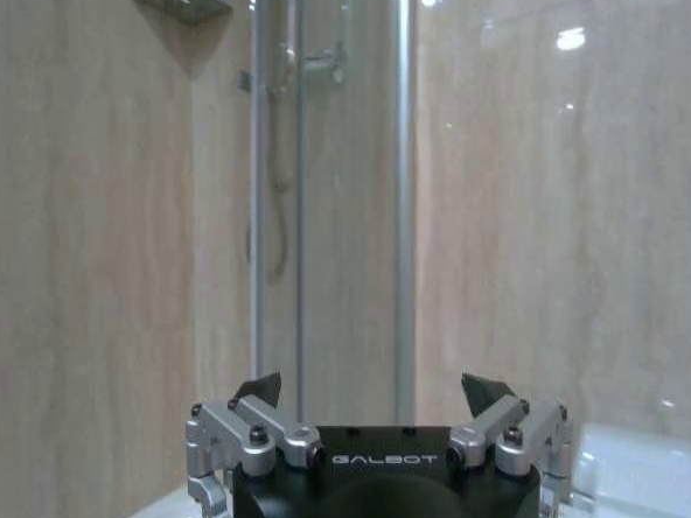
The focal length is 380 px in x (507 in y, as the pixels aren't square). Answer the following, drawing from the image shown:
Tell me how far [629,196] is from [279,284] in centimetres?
90.5

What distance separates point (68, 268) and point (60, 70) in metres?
0.42

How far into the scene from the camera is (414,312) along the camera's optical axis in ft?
3.13

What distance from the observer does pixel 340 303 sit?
42.39 inches

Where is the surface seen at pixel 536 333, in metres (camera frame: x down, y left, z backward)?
(0.120, -0.411, -0.804)

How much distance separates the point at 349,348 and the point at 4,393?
893 millimetres

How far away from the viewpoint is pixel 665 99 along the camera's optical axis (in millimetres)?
674

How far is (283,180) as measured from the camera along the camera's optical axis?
1.19 m

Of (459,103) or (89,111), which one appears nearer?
(459,103)

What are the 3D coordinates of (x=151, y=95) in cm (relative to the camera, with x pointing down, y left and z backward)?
(-41.3, 65.3, -127.8)

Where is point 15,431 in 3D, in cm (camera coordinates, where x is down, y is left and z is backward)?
(33.8, 86.2, -99.8)

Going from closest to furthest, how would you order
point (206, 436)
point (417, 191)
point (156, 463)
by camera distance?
point (206, 436) → point (417, 191) → point (156, 463)

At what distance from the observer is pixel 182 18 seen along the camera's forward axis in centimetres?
130.5

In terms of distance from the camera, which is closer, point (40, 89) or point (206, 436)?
point (206, 436)

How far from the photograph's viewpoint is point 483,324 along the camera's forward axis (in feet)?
2.84

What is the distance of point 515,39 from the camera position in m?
0.81

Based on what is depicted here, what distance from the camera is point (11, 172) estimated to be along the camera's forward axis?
0.99 m

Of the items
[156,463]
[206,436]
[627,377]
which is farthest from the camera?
[156,463]

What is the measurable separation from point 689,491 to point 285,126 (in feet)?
3.58

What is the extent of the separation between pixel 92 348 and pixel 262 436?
4.104 ft

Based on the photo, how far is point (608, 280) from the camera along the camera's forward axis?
2.390 feet

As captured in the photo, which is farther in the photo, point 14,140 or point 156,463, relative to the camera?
point 156,463

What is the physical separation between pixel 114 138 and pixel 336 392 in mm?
905
